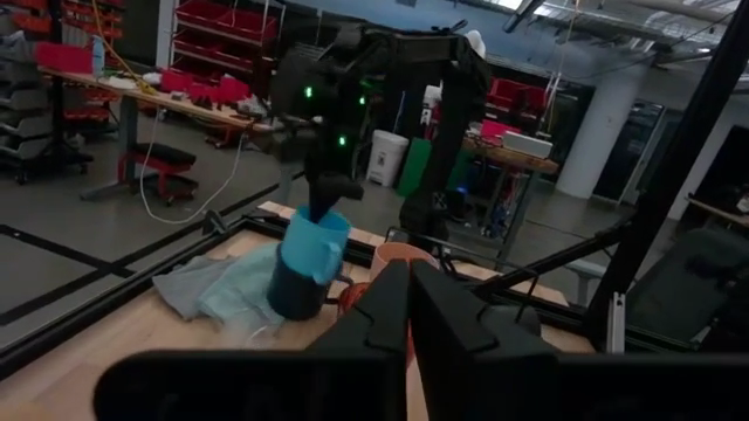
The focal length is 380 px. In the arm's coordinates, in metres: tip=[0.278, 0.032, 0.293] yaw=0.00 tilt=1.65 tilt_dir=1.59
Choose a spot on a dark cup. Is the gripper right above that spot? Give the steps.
Dark cup: pixel (295, 296)
Spot straight below the gripper: below the image
Offset right in the image ≈ -0.067 m
Offset up in the image ≈ 0.380 m
Image right, in the arm's axes = (cos(yaw), sin(yaw)) = (cos(0.00), sin(0.00)) = (1.000, 0.000)
Image up, in the arm's axes = (-sin(yaw), cos(yaw)) = (0.000, 1.000)
Move = offset right × image right + offset up × image up = -0.067 × (1.000, 0.000) + 0.380 × (0.000, 1.000) = (-0.067, 0.380) m
Goal = tip + move = (0.278, 0.032) + (-0.067, 0.380) = (0.211, 0.412) m
Distance to move = √((-0.067)² + 0.380²) = 0.386 m
Lined up (within 0.02 m)? 0.386 ≥ 0.02, so no
